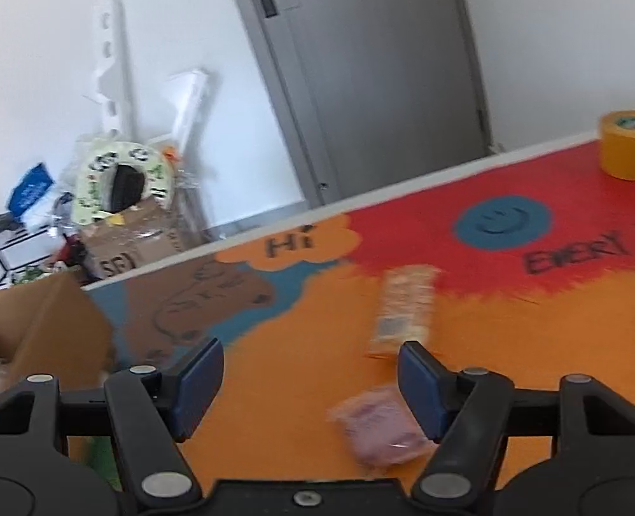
At what distance from the camera does the surface at (x=61, y=410) appear?
A: 0.06 m B: 0.03 m C: 0.04 m D: 0.08 m

D

what's the real distance the surface at (x=276, y=97) to the surface at (x=65, y=415)
A: 0.88 m B: 1.81 m C: 1.27 m

B

Does the gap between the lens and the surface at (x=276, y=97) exceed 0.93 m?
A: Yes B: No

A

How far is the surface at (x=82, y=153) from where the picture was taken?
A: 0.81 m B: 2.87 m C: 1.52 m

C

Given the surface at (x=493, y=139) and the surface at (x=374, y=202), return the one farther from the camera.
A: the surface at (x=493, y=139) B: the surface at (x=374, y=202)

A

In this image, which is closer: the surface at (x=163, y=136) or the surface at (x=65, y=415)?
A: the surface at (x=163, y=136) B: the surface at (x=65, y=415)

B

